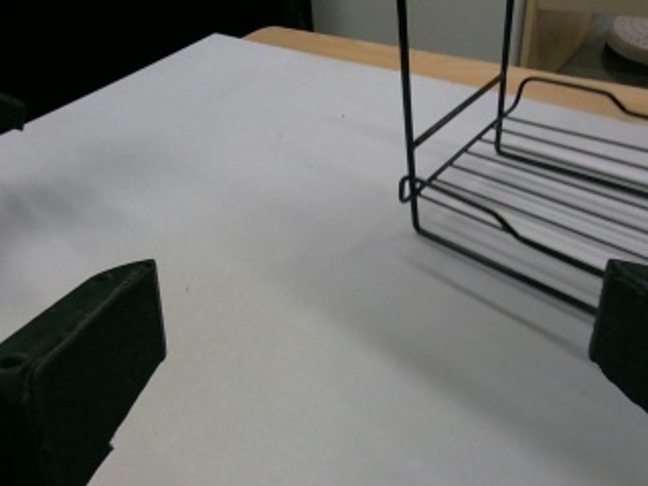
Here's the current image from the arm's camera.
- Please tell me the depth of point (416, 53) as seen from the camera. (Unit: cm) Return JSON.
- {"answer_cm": 53.0}
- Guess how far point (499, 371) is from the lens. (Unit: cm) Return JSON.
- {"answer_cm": 21.1}
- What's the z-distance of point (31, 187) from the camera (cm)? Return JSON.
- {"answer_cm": 42.6}
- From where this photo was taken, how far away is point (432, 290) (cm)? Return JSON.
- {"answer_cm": 25.3}
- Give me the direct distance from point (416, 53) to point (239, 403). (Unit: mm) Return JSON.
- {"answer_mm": 463}
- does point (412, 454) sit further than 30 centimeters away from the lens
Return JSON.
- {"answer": false}
